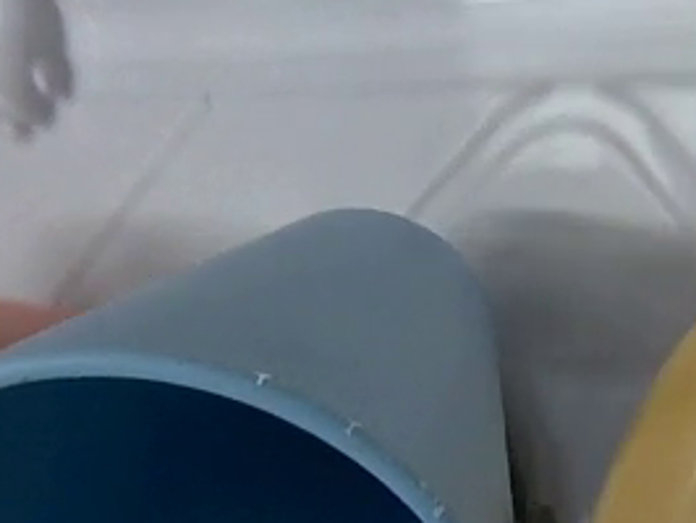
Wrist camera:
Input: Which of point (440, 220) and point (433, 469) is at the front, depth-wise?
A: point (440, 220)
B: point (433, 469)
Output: B
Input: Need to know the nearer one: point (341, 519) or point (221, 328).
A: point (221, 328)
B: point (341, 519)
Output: A
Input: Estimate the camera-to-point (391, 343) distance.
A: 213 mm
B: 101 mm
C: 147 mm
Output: C
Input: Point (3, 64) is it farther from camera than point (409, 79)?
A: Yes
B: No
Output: A
